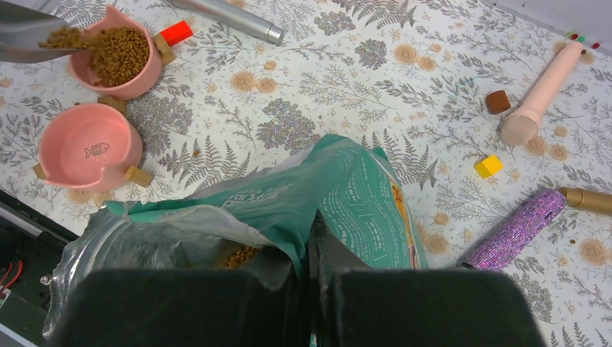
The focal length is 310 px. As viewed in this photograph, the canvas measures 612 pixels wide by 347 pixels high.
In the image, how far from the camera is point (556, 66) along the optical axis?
1.717 feet

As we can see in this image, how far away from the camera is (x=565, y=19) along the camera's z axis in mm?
570

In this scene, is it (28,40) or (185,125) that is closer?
(28,40)

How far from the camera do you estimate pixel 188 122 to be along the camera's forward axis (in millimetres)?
506

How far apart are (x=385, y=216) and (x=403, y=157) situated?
32.1 centimetres

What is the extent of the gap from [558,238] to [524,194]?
0.08 metres

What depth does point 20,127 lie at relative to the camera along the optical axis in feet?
1.63

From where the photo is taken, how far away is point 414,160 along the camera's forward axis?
500 millimetres

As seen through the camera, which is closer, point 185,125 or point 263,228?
point 263,228

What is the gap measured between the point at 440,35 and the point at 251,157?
40.7 cm

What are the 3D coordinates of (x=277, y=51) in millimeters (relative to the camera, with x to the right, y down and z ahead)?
(-55, -219, 544)

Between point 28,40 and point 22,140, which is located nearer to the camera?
point 28,40

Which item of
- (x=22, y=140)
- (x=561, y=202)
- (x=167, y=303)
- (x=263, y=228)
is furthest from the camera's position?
(x=22, y=140)

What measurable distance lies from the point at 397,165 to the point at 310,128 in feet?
0.49

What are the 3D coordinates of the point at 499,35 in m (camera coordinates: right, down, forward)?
(0.351, -0.261, 0.567)

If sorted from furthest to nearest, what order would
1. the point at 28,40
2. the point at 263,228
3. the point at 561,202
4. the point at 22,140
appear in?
1. the point at 22,140
2. the point at 561,202
3. the point at 28,40
4. the point at 263,228

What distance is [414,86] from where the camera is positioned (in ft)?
1.75

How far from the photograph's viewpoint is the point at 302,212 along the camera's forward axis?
0.12 metres

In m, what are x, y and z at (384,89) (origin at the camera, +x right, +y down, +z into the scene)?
(0.128, -0.149, 0.531)

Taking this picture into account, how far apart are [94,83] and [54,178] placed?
162mm

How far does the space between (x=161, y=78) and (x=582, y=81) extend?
0.73 metres

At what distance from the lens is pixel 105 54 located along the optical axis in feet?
1.60

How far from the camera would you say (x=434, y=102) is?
1.732 ft
